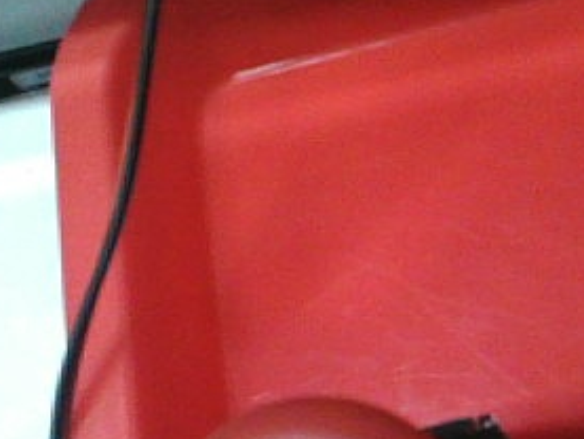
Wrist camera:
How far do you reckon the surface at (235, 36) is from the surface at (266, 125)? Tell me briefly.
Close to 0.02 m.
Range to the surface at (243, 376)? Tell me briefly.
Its depth is about 0.22 m.
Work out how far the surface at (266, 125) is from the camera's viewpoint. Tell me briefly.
Maybe 0.24 m.
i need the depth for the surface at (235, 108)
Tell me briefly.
It's roughly 0.24 m from the lens.
